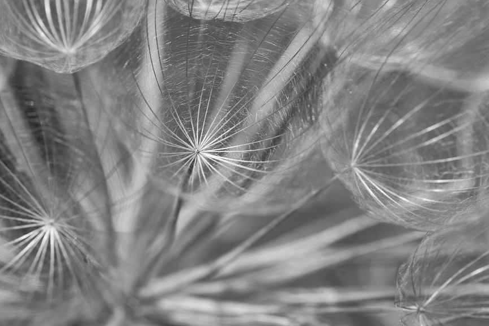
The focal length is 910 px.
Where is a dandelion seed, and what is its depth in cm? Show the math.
Pixel: (226, 106)
Edge pixels: (126, 51), (330, 177)
Span in pixels = √((330 − 126)² + (177 − 51)²) = 240 px
Real span ≈ 2.1 cm
Depth = focal length × real span ÷ span in pixels = 910 × 2.1 ÷ 240 = 8.0 cm
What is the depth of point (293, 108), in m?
0.08
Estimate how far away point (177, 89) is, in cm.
7.8
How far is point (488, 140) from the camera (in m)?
0.09
